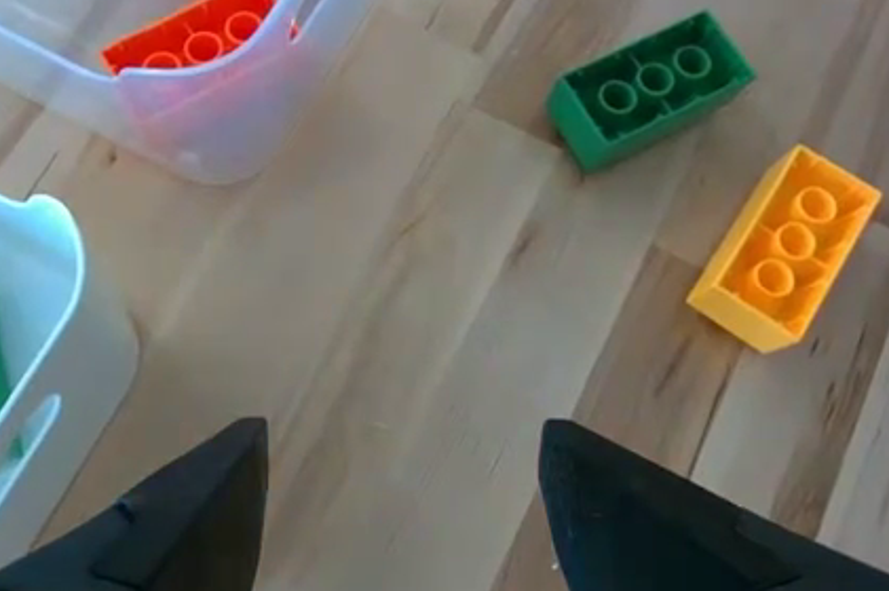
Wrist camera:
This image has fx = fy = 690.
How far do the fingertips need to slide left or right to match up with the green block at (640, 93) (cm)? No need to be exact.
9cm right
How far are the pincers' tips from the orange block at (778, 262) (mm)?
178mm
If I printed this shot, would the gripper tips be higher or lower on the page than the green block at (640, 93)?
lower
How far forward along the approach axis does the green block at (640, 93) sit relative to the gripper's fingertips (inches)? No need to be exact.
6in
